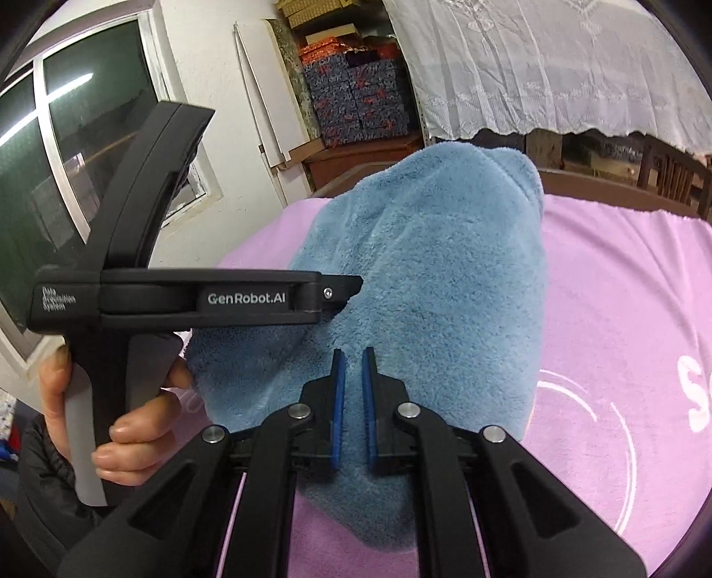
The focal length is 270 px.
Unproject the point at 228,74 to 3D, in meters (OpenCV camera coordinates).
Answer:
(-0.560, -0.971, 0.838)

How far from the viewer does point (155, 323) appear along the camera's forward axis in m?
0.074

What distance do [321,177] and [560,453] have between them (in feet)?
4.711

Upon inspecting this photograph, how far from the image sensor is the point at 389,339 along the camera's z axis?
111mm

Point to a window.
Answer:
[67,134]

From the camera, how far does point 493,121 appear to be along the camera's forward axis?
736mm

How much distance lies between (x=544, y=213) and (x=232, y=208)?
1154 mm

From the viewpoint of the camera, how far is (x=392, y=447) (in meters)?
0.067

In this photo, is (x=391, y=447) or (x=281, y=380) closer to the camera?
(x=391, y=447)

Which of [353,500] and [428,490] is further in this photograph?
[353,500]

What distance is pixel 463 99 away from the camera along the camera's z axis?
2.412 ft

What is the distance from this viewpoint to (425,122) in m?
0.880

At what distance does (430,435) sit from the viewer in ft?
0.217

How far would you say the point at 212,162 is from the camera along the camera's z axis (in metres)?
0.950

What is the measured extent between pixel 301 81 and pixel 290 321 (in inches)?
60.16

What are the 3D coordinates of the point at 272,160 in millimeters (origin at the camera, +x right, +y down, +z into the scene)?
(-386, -618, 1157)

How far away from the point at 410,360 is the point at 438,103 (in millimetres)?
1034

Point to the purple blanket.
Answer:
(623, 311)

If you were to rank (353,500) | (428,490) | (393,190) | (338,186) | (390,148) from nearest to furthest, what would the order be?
1. (428,490)
2. (353,500)
3. (393,190)
4. (338,186)
5. (390,148)
